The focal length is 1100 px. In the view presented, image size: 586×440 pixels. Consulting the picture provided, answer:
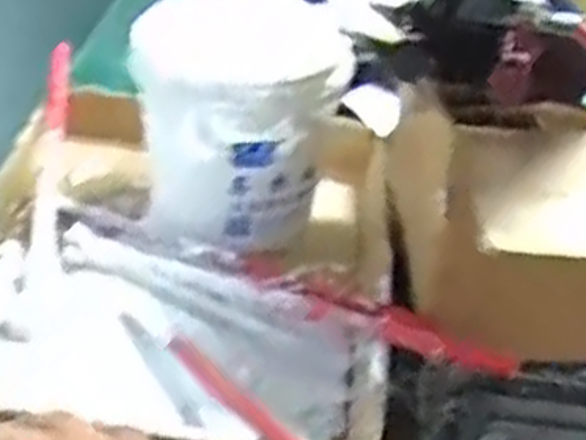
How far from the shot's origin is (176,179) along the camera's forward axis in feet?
2.155

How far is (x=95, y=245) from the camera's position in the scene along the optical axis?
2.087 ft

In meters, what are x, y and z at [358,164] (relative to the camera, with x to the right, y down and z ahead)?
(0.044, -0.037, 0.742)

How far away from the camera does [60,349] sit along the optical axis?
57.5 centimetres

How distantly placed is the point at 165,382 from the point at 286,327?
7.3cm

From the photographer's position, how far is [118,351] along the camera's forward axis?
0.582 m

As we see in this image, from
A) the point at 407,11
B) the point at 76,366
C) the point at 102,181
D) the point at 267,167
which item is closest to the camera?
the point at 407,11

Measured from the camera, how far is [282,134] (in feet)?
2.046

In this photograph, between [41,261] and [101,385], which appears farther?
[41,261]

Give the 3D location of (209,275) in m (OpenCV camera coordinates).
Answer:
(-0.047, 0.031, 0.612)

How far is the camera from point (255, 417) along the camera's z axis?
0.504 m

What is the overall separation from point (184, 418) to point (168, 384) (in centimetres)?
3.2

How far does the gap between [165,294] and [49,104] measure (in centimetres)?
20.0

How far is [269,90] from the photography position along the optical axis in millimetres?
608

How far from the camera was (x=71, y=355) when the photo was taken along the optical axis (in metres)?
0.575

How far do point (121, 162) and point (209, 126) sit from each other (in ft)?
0.446

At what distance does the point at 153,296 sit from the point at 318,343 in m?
0.100

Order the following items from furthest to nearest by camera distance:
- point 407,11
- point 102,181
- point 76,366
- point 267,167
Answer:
point 102,181, point 267,167, point 76,366, point 407,11

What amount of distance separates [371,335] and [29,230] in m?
0.224

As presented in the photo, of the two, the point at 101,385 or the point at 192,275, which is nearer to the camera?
the point at 101,385

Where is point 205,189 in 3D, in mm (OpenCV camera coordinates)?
(-52, -18, 647)

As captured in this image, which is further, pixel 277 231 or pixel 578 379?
pixel 277 231

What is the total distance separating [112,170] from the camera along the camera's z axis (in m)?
0.735
